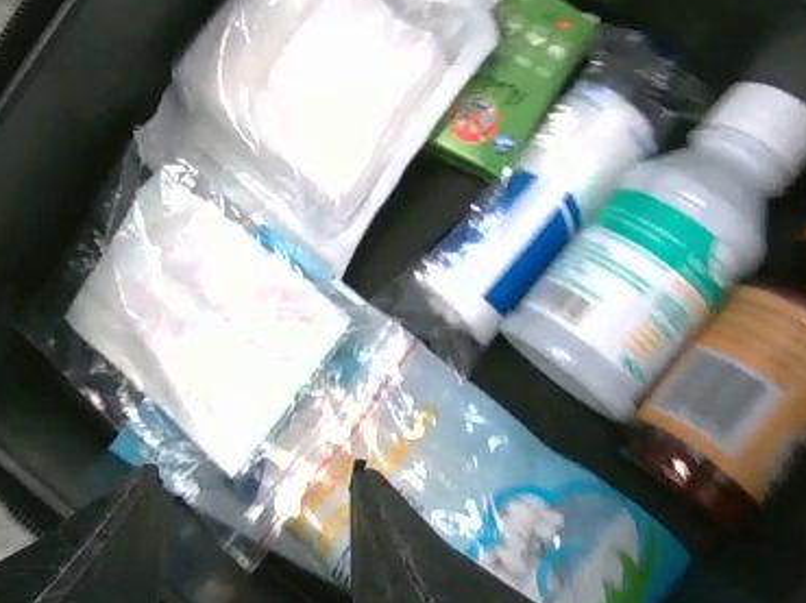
The forward offset of the green box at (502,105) from the gripper's fingertips along the approach axis is 16 cm.
The forward offset of the white bottle at (676,236) from the gripper's fingertips along the approach axis is 10 cm.
In this image, the green box sits on the gripper's right.
